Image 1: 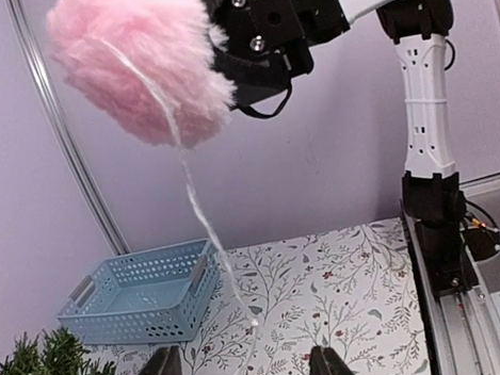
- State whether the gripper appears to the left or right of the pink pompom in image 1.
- Right.
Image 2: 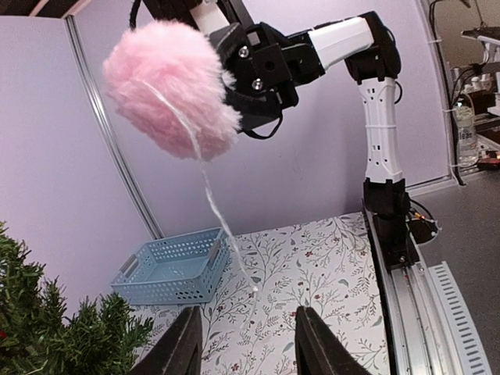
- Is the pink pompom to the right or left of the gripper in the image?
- Left.
